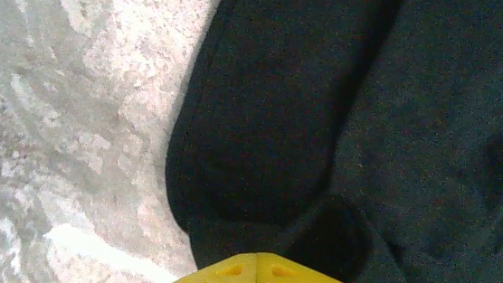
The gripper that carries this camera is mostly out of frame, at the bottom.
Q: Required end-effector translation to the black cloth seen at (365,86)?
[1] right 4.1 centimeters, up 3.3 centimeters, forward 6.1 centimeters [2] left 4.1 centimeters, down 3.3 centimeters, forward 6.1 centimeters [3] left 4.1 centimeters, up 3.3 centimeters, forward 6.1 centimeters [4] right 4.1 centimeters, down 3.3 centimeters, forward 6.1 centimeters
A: [1]
